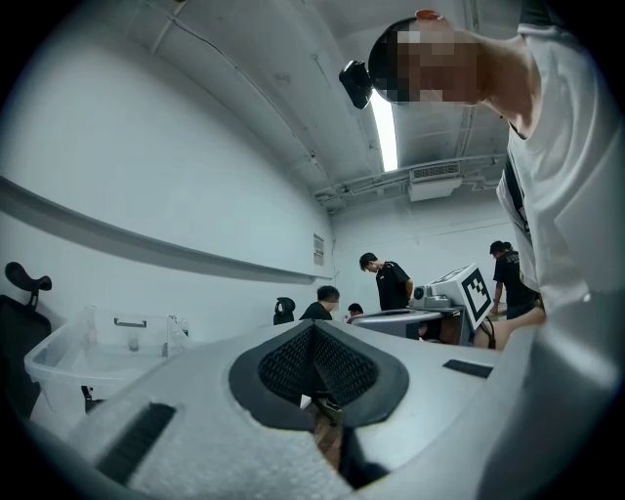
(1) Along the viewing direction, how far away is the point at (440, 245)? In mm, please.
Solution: 2262 mm
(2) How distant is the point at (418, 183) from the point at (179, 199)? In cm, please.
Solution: 318.4 cm
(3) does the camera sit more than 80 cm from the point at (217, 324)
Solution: yep
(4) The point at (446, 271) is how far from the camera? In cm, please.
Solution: 211.9 cm
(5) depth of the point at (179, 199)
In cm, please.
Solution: 82.6 cm
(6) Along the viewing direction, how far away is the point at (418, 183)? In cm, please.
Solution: 213.6 cm
